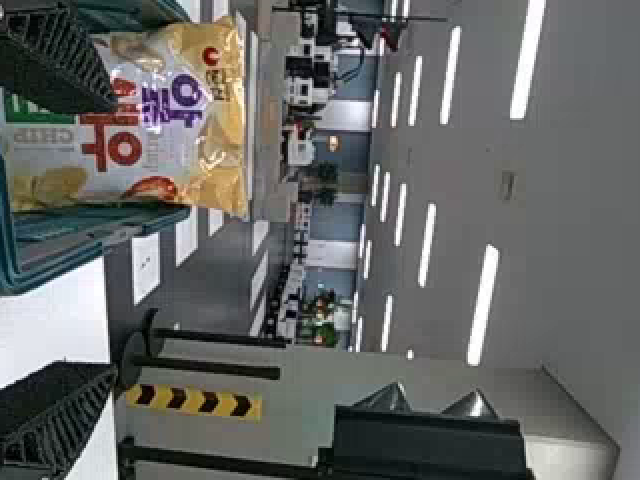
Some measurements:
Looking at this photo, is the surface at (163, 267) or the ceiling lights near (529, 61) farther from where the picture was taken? ceiling lights near (529, 61)
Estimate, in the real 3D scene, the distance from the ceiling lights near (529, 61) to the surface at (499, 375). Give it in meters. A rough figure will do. 2.6
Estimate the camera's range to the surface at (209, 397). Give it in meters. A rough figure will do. 2.4
